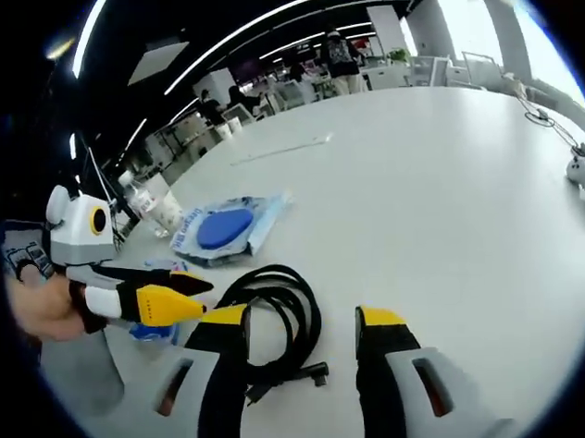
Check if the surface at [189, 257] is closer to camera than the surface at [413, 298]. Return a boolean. false
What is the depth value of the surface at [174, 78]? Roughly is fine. 319cm
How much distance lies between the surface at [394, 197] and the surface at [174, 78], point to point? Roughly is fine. 549cm
